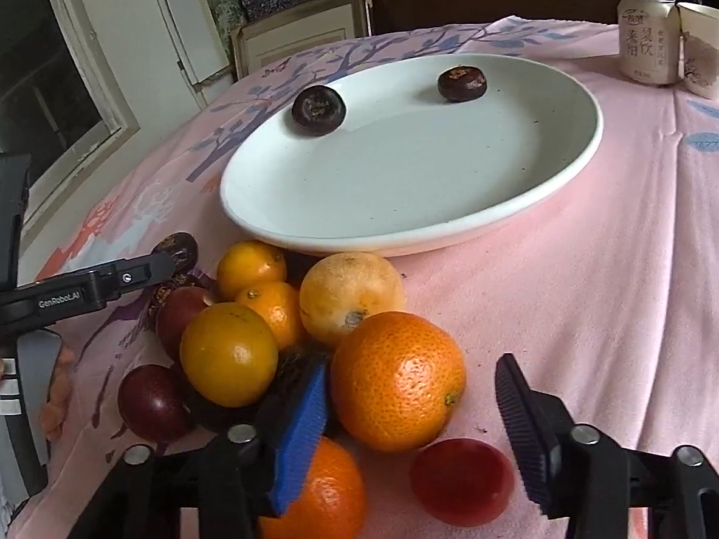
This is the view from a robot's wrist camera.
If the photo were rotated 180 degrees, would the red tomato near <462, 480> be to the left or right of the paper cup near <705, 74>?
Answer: right
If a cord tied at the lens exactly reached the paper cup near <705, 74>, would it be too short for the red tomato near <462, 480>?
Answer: no
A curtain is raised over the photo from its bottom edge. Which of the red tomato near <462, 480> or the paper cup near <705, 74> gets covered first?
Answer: the red tomato
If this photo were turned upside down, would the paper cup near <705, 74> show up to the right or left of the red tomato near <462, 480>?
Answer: left
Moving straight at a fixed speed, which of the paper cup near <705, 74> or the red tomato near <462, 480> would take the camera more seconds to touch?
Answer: the paper cup
